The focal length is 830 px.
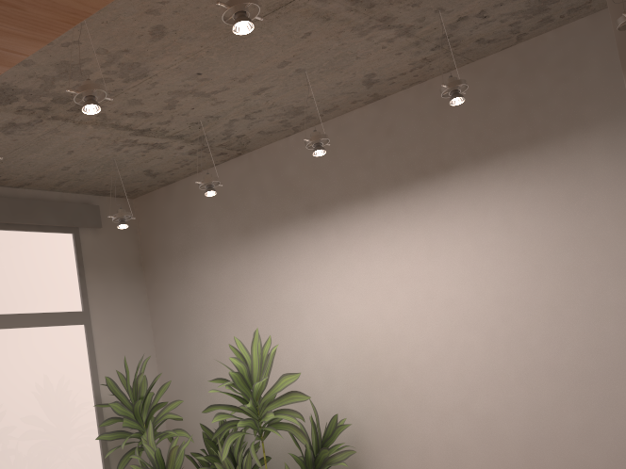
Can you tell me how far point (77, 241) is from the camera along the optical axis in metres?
6.11

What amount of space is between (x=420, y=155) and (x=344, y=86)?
631mm

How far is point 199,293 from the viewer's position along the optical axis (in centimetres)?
620

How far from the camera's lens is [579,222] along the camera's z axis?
14.9 feet

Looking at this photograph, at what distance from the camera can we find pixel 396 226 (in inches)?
205

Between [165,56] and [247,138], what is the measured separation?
1601mm

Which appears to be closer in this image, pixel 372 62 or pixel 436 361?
pixel 372 62

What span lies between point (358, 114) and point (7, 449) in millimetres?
3157

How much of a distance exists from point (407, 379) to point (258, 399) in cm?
93

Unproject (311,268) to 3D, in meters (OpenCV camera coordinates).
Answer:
(-0.01, 0.23, 5.59)

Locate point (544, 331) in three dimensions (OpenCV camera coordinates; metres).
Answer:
(1.26, 0.54, 4.63)

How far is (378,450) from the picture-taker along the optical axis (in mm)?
5219

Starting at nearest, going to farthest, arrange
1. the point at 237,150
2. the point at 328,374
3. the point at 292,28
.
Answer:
the point at 292,28 → the point at 328,374 → the point at 237,150

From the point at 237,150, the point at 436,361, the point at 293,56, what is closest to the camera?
the point at 293,56

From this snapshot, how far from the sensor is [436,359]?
501 centimetres

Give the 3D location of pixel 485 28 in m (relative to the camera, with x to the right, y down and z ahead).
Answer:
(0.90, -1.07, 4.50)

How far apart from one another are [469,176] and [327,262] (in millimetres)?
1114

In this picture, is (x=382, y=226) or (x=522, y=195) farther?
(x=382, y=226)

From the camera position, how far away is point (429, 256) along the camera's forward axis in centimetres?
507

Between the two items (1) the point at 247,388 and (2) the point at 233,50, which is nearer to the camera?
(2) the point at 233,50

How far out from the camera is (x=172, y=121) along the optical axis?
5032 millimetres

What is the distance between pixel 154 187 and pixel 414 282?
2.37 m

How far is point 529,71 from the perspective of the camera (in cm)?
476
